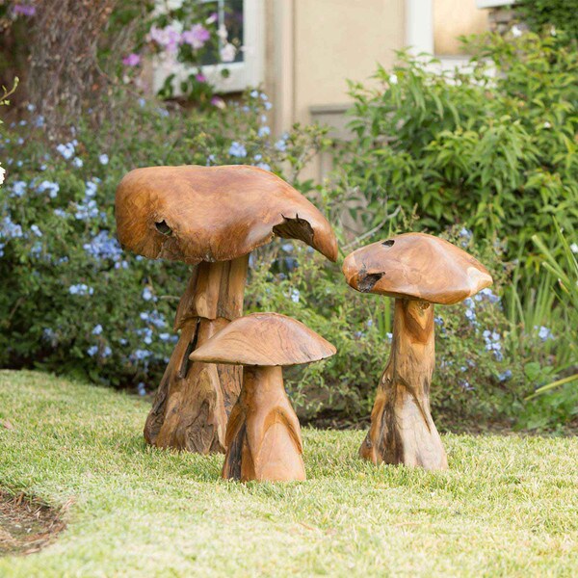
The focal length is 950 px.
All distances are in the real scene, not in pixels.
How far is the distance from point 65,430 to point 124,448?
514 millimetres

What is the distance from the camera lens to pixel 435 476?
12.5 feet

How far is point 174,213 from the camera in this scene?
3928mm

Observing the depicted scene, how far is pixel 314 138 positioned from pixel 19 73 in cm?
365

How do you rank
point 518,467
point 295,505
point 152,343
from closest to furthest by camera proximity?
point 295,505
point 518,467
point 152,343

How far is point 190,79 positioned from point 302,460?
23.0ft

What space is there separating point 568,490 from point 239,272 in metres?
1.69

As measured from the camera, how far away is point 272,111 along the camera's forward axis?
9578mm

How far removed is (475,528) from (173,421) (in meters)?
1.57

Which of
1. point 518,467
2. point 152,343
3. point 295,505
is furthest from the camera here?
point 152,343

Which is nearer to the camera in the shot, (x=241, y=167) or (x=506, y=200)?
(x=241, y=167)

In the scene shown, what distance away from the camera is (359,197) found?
8117mm

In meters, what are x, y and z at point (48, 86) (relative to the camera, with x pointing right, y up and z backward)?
(-2.03, 1.71, -8.05)

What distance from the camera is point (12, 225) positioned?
6629 millimetres

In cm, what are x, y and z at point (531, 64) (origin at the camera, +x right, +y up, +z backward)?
(195, 181, -768)

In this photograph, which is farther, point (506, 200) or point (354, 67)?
point (354, 67)

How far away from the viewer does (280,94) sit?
9516 millimetres

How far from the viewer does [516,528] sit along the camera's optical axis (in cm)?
326

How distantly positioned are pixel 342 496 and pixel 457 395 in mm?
2077

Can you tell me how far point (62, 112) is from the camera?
803 centimetres

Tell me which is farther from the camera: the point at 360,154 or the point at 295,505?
the point at 360,154

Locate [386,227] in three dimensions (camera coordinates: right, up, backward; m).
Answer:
(0.73, 0.46, -7.14)

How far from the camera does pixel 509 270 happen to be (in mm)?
6246
